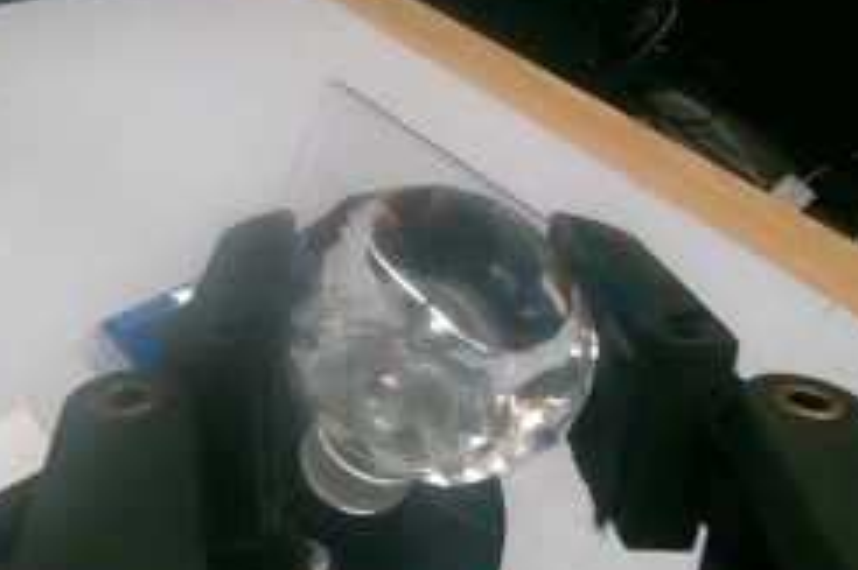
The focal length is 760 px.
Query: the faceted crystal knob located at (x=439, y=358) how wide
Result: 3.4 cm.
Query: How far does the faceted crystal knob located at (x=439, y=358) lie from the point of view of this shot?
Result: 8.5 cm.
